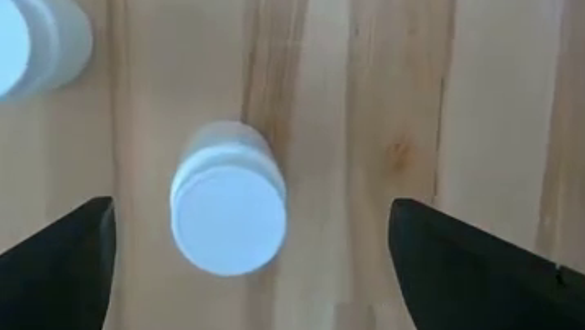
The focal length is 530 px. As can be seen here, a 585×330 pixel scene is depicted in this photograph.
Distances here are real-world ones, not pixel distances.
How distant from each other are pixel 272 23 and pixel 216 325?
15.0cm

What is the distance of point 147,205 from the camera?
9.69 inches

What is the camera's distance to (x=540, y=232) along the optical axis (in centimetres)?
27.1

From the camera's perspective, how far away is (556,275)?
0.079 meters

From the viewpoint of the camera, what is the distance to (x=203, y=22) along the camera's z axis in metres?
0.229

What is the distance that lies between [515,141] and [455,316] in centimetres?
19.1

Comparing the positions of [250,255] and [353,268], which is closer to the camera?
[250,255]

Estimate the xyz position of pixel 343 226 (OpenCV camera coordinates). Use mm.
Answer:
(23, 29, 261)

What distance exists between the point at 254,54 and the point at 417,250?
0.514 ft

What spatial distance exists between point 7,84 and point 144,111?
0.086 m

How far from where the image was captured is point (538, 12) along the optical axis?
25.3cm

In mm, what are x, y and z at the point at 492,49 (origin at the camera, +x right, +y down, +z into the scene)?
(89, -52, 253)

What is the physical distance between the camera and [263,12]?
0.763 ft

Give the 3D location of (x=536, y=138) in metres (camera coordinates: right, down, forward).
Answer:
(0.110, -0.013, 0.262)

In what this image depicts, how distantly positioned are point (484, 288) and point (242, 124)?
16.7 centimetres

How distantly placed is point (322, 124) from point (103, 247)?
0.168m

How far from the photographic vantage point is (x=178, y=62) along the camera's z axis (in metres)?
0.232

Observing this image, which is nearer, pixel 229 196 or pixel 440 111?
pixel 229 196

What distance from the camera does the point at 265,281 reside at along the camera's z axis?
26.4 cm

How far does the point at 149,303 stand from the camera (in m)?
0.260

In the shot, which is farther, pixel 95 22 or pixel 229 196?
pixel 95 22
